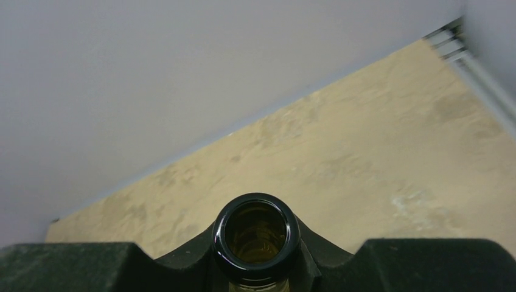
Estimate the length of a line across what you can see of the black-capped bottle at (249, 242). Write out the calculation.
Real size ≈ 3.0 cm
Endpoints: (212, 242), (299, 242)
Size in pixels = 299 − 212 = 87 px
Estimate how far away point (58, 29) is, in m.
0.369
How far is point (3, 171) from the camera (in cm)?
60.8
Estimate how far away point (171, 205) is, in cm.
58.2
